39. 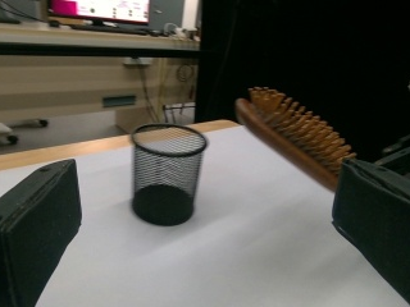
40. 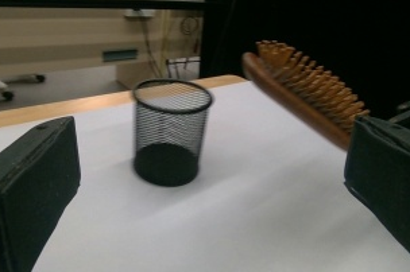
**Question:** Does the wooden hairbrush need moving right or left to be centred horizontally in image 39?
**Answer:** left

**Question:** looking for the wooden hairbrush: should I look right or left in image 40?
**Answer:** right

